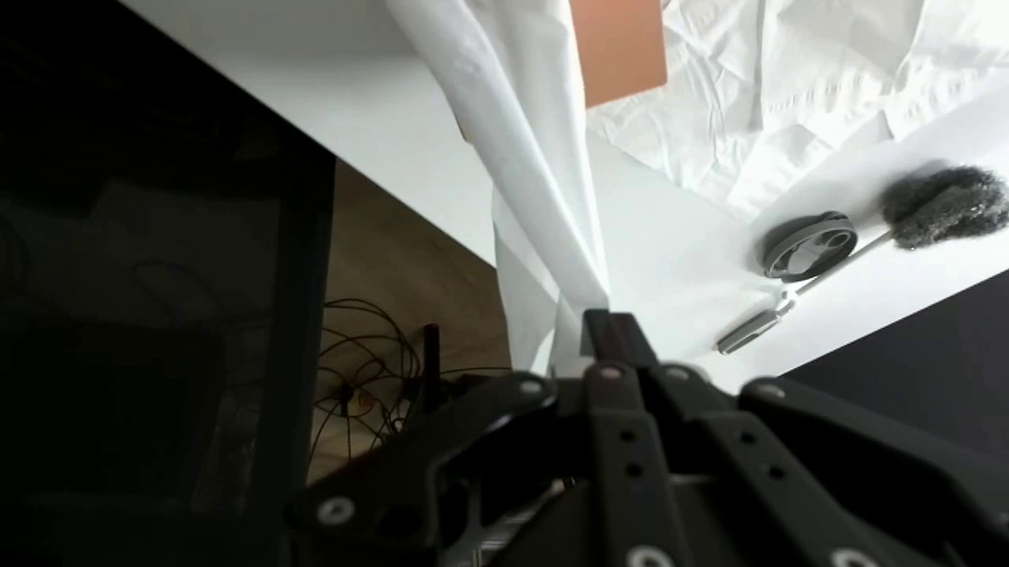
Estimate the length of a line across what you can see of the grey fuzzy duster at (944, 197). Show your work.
True size: about 6.4 cm
Edges: (939, 170), (953, 240)
Apparent size = sqrt((953 - 939)^2 + (240 - 170)^2) = 71 px
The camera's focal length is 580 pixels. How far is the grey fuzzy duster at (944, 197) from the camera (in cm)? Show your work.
Depth = focal length * true size / apparent size = 580 * 6.4 / 71 = 52.3 cm
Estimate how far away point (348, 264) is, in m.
1.561
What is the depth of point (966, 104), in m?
0.484
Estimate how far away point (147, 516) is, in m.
0.434
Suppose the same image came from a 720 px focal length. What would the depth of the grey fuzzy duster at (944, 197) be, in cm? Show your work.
Depth = focal length * true size / apparent size = 720 * 6.4 / 71 = 64.9 cm
